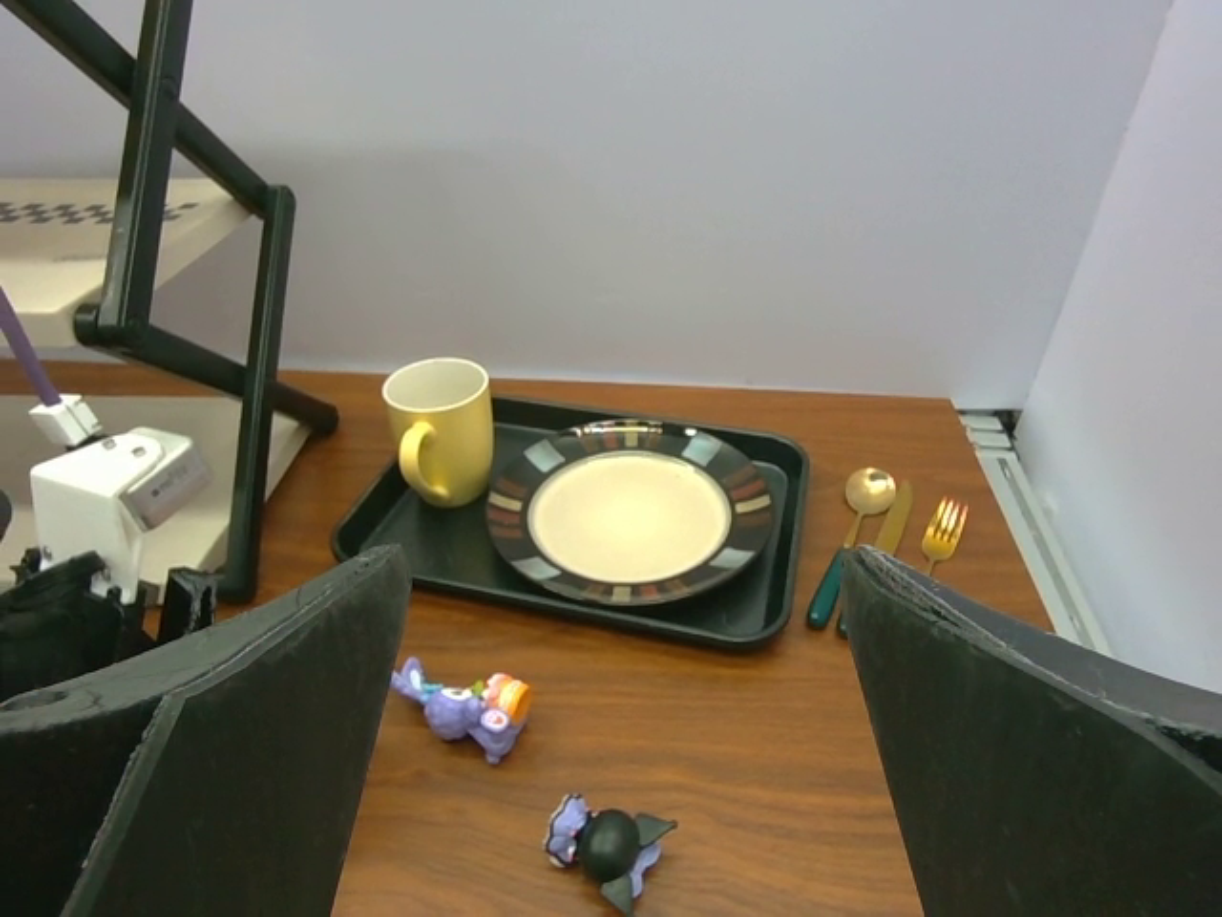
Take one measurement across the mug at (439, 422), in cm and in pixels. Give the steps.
Physical size ≈ 11.8 cm
Edges: (432, 360), (450, 506)
Size in pixels = √((450 - 432)² + (506 - 360)²) = 147 px
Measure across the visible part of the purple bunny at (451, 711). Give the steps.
Physical size ≈ 2.9 cm
Edges: (439, 737), (463, 689)
Size in pixels = √((463 - 439)² + (737 - 689)²) = 54 px
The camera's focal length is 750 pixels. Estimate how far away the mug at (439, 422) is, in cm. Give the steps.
Depth = focal length × physical size / size in pixels = 750 × 11.8 / 147 = 60.2 cm
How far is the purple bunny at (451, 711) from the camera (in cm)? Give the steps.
Depth = focal length × physical size / size in pixels = 750 × 2.9 / 54 = 40.3 cm
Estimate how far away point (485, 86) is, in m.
0.63
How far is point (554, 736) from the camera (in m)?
0.45
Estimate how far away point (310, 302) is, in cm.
76.7
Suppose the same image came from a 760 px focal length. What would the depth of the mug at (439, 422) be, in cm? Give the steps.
Depth = focal length × physical size / size in pixels = 760 × 11.8 / 147 = 61.0 cm
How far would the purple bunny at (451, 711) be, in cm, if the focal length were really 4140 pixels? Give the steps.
Depth = focal length × physical size / size in pixels = 4140 × 2.9 / 54 = 222.3 cm
